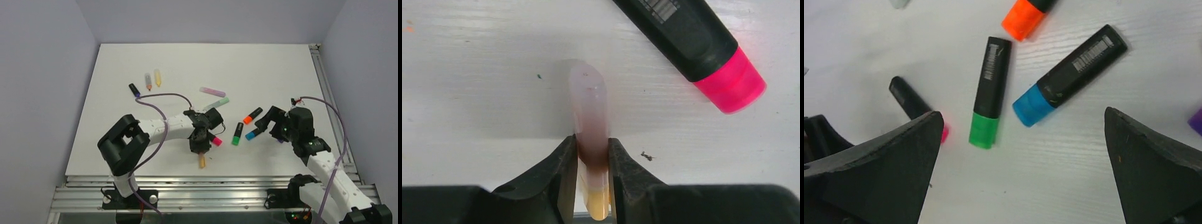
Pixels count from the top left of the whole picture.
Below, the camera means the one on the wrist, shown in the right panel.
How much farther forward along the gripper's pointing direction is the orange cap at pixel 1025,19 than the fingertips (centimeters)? Around 10.4 centimeters.
